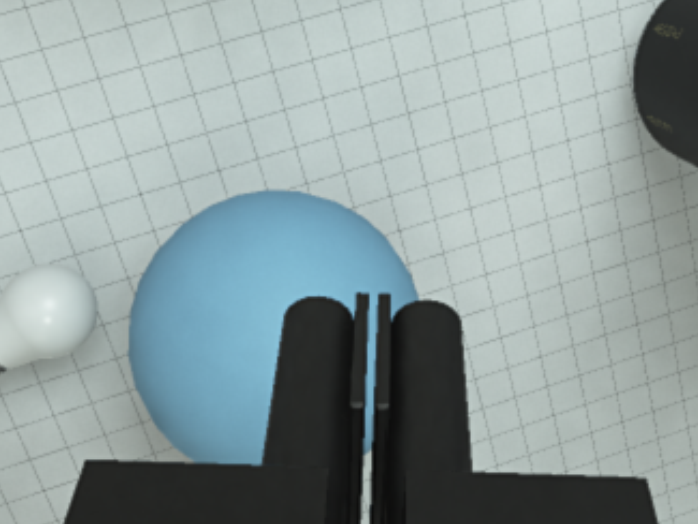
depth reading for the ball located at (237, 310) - 20.4 centimeters
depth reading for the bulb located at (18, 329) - 23.8 centimeters
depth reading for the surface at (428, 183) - 26.5 centimeters
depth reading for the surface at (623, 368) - 29.5 centimeters
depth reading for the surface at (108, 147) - 24.8 centimeters
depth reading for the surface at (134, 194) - 25.3 centimeters
